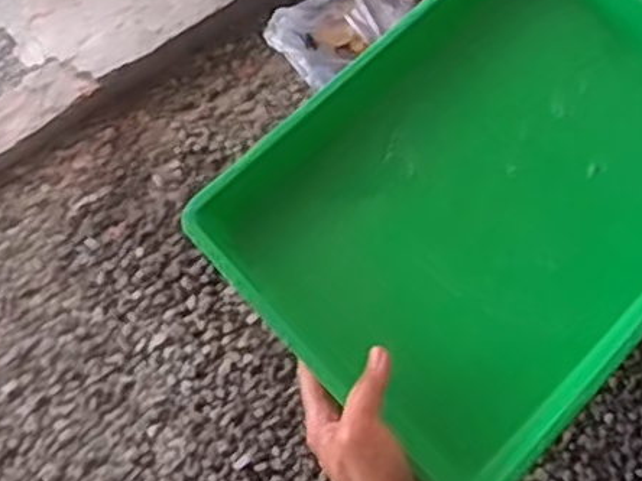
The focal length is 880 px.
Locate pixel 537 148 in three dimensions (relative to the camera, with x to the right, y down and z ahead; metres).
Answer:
(0.173, -0.073, 0.690)

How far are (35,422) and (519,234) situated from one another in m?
1.159

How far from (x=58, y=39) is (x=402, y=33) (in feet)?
3.880

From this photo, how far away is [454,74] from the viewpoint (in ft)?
2.277

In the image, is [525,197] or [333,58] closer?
[525,197]

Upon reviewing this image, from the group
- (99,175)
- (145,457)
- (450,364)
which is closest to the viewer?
(450,364)

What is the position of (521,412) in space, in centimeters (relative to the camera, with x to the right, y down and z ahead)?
(15.3, 13.1, 67.4)

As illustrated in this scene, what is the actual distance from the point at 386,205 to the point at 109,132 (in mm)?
1119

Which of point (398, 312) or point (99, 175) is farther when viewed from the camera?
point (99, 175)

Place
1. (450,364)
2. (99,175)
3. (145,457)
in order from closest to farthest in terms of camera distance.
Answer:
1. (450,364)
2. (145,457)
3. (99,175)

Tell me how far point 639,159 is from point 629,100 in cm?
4.8

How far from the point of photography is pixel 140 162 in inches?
66.74

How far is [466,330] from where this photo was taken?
68.9cm

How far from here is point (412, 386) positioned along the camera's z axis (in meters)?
0.669

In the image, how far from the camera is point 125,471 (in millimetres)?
1546

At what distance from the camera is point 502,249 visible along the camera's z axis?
0.697 metres

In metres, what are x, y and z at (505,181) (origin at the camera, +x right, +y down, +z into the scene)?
(0.147, -0.047, 0.692)

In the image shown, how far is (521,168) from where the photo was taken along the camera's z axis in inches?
27.18

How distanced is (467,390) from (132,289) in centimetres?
104.6

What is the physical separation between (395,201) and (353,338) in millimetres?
111

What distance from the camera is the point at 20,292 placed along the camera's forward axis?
1666mm

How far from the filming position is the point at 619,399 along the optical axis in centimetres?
143.1

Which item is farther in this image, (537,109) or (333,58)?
(333,58)
